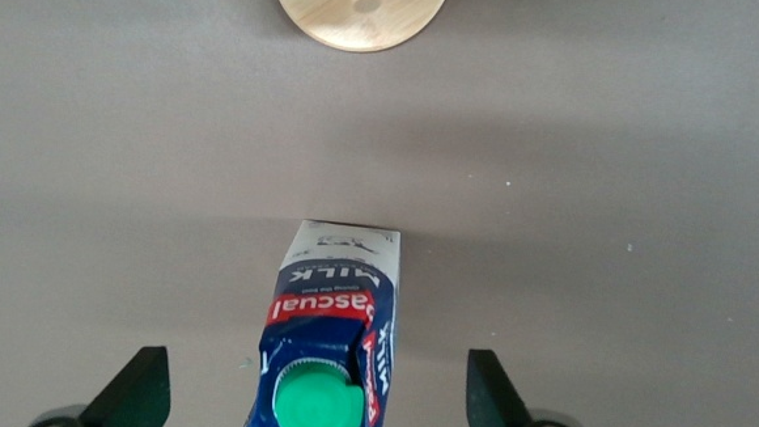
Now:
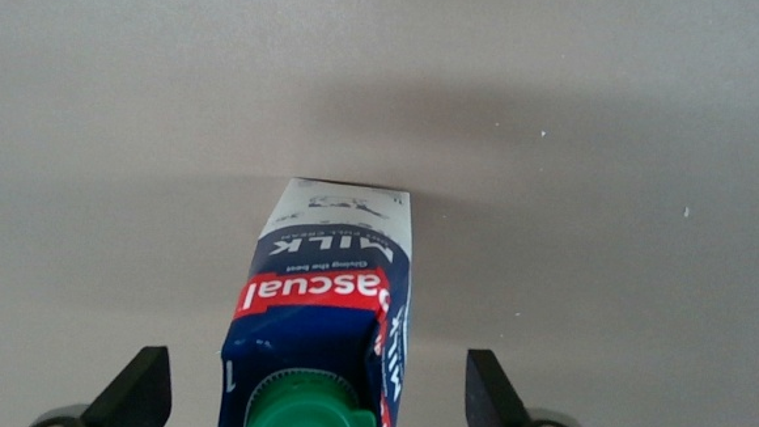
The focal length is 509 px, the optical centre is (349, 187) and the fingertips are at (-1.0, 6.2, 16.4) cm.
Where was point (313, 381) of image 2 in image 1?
[321, 367]
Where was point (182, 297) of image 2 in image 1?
[211, 319]
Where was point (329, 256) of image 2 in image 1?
[332, 282]
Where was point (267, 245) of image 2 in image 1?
[287, 274]
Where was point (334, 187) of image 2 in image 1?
[338, 228]
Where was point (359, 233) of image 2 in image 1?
[354, 266]
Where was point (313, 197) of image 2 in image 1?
[321, 236]
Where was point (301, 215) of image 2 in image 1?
[312, 251]
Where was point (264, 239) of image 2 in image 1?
[284, 270]
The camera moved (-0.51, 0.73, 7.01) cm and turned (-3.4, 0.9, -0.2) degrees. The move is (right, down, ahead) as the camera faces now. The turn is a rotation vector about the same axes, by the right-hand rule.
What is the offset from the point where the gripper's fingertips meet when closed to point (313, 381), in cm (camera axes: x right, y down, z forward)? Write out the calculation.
In image 1: (321, 367)
Lens distortion: small
Without the rotation = (321, 367) rotated by (3.4, -0.9, 0.2) degrees = (313, 334)
Shift in y = 334 - 381 = -47 px
Pixels from centre = 334 - 187 = 147 px
Depth = (focal length · move down - pixels from centre · move ahead) / shift = (509 · 0.73 - 147 · 7.01) / (-47) = (371.57 - 1030.47) / (-47) = -658.9 / (-47) = 14.0 cm
Right of the camera = (x - centre x) · depth / focal length = (313 - 349) · 14.0 / 509 = -1.0 cm
Down from the camera = (y - centre y) · depth / focal length = (381 - 187) · 14.0 / 509 = 5.3 cm
From the fingertips = (right, down, depth) - fingertips = (-1.0, 5.3, 14.0) - (-1.0, 6.2, 16.4) = (0.0, -0.9, -2.4) cm
Would the fingertips close on that exact spot? maybe
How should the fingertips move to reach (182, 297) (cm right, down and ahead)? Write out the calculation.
In image 1: (211, 319)
Lens distortion: small
Without the rotation = (211, 319) rotated by (3.4, -0.9, 0.2) degrees = (204, 287)
Shift in x = 204 - 182 = 22 px
Pixels from centre = 204 - 349 = -145 px
Depth = (focal length · move right - pixels from centre · move ahead) / shift = (509 · (-0.51) - (-145) · 7.01) / 22 = (-259.59 - (-1016.45)) / 22 = 756.86 / 22 = 34.4 cm
Right of the camera = (x - centre x) · depth / focal length = (182 - 349) · 34.4 / 509 = -11.3 cm
Down from the camera = (y - centre y) · depth / focal length = (297 - 187) · 34.4 / 509 = 7.4 cm
From the fingertips = (right, down, depth) - fingertips = (-11.3, 7.4, 34.4) - (-1.0, 6.2, 16.4) = (-10.3, 1.2, 18.0) cm
Would the fingertips close on that exact spot? no
